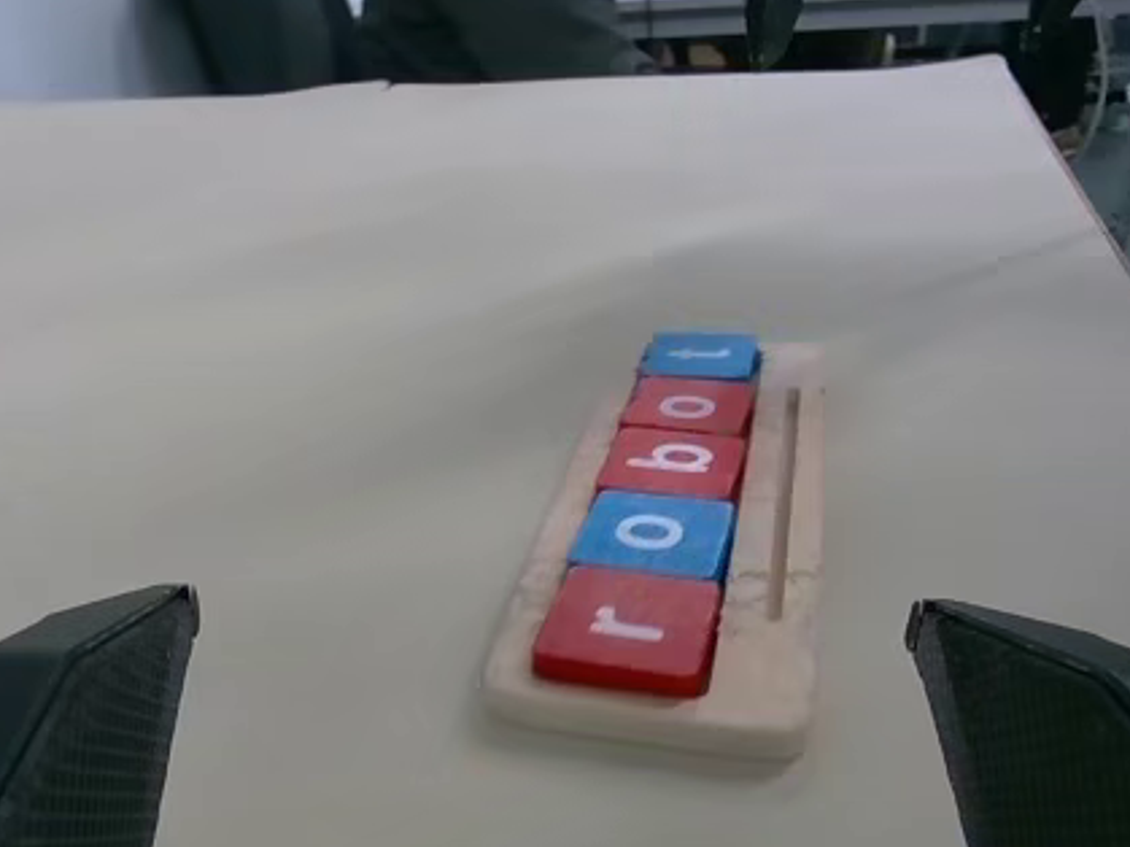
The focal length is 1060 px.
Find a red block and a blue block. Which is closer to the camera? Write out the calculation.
Red block: at (632, 632), depth ≈ 19.4 cm
Blue block: at (637, 532), depth ≈ 22.2 cm
Comparison: 19.4 < 22.2
Answer: red block
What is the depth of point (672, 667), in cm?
18.5
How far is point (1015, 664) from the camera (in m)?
0.085
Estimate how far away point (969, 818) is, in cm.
9.3
